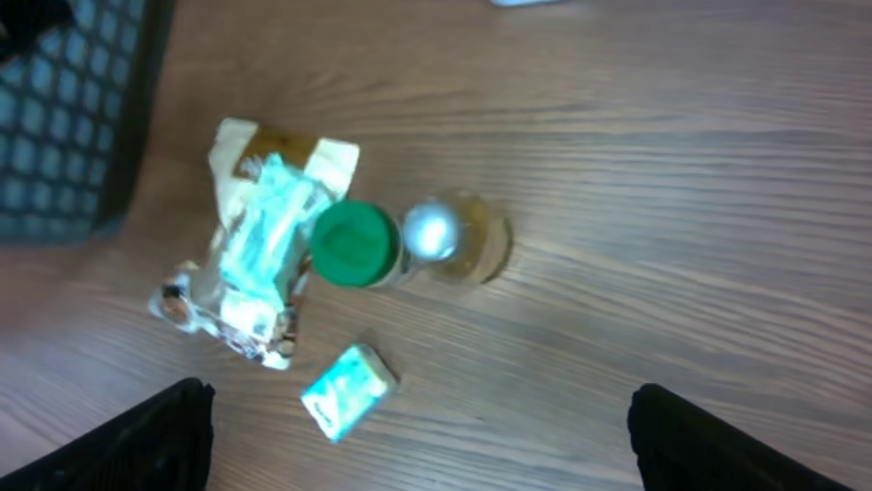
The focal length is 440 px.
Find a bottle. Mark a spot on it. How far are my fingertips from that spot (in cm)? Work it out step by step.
Where the fingertips would meet: pixel (430, 406), depth ≈ 9.5 cm
Bottle: pixel (361, 259), depth ≈ 32.7 cm
Ahead = object depth - fingertip depth = 32.7 - 9.5 = 23.2 cm
Right of the fingertips ≈ -5.2 cm
Down from the fingertips ≈ -2.3 cm
Total distance = √(ahead² + right² + down²) = √(23.2² + (-5.2)² + (-2.3)²) = 23.9 cm
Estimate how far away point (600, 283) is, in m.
0.354
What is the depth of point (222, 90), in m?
0.481
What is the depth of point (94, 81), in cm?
43.4
